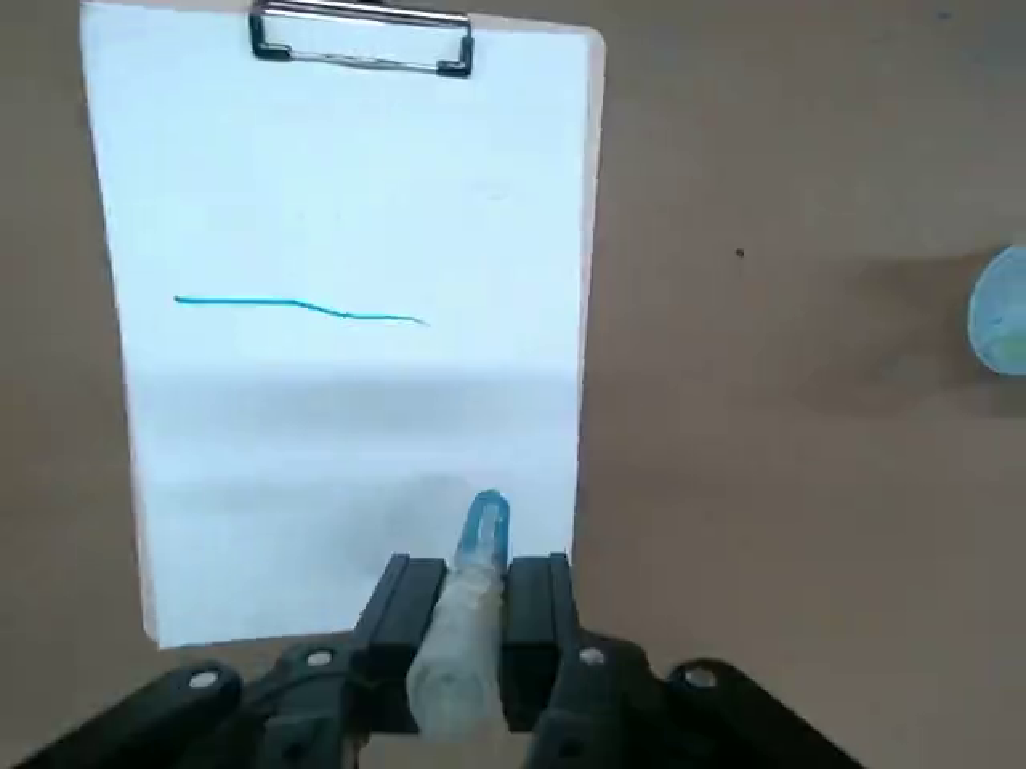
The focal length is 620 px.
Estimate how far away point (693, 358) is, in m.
0.338
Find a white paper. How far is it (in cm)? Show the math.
Position in the image: (305, 194)
Edge pixels: (119, 324), (585, 324)
Size in pixels = 585 - 119 = 466 px
True size ≈ 22.0 cm
Depth = focal length * true size / size in pixels = 620 * 22.0 / 466 = 29.3 cm
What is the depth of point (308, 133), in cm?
27.7
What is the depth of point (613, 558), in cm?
35.5
